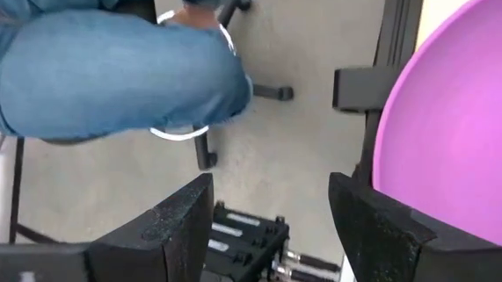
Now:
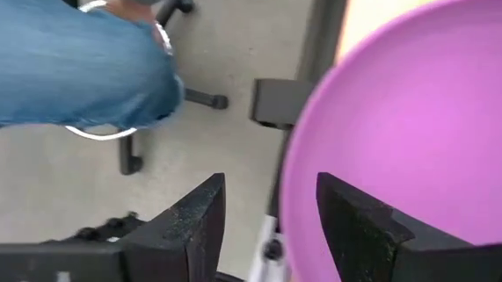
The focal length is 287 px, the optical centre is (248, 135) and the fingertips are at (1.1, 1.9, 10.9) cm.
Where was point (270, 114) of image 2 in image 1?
[351, 101]
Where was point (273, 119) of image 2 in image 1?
[355, 105]
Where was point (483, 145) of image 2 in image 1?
out of view
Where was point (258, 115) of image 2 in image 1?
[340, 103]
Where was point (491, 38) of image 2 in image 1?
out of view
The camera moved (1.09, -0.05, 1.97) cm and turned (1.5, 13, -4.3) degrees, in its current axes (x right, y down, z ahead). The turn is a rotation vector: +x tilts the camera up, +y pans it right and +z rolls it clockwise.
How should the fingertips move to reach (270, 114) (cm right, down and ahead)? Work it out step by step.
In image 1: (351, 101)
Lens distortion: small
With the camera's turn undone = (351, 101) rotated by (-1.5, -13, 4.3) degrees = (284, 115)
Shift in x = 284 - 270 = 14 px
Pixels from centre = 284 - 248 = 36 px
Depth = (focal length * move right - pixels from centre * move ahead) / shift = (287 * 1.09 - 36 * 1.97) / 14 = (312.83 - 70.92) / 14 = 241.91 / 14 = 17.3 cm
Right of the camera = (x - centre x) * depth / focal length = (270 - 248) * 17.3 / 287 = 1.3 cm
Down from the camera = (y - centre y) * depth / focal length = (114 - 135) * 17.3 / 287 = -1.3 cm
From the fingertips = (right, down, depth) - fingertips = (1.3, -1.3, 17.3) - (1.1, 1.9, 10.9) = (0.2, -3.2, 6.4) cm
Between the fingers? no
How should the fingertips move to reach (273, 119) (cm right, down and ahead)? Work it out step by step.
In image 1: (355, 105)
Lens distortion: small
With the camera's turn undone = (355, 105) rotated by (-1.5, -13, 4.3) degrees = (287, 119)
Shift in x = 287 - 273 = 14 px
Pixels from centre = 287 - 248 = 39 px
Depth = (focal length * move right - pixels from centre * move ahead) / shift = (287 * 1.09 - 39 * 1.97) / 14 = (312.83 - 76.83) / 14 = 236 / 14 = 16.9 cm
Right of the camera = (x - centre x) * depth / focal length = (273 - 248) * 16.9 / 287 = 1.5 cm
Down from the camera = (y - centre y) * depth / focal length = (119 - 135) * 16.9 / 287 = -0.9 cm
From the fingertips = (right, down, depth) - fingertips = (1.5, -0.9, 16.9) - (1.1, 1.9, 10.9) = (0.4, -2.8, 6.0) cm
Between the fingers? no
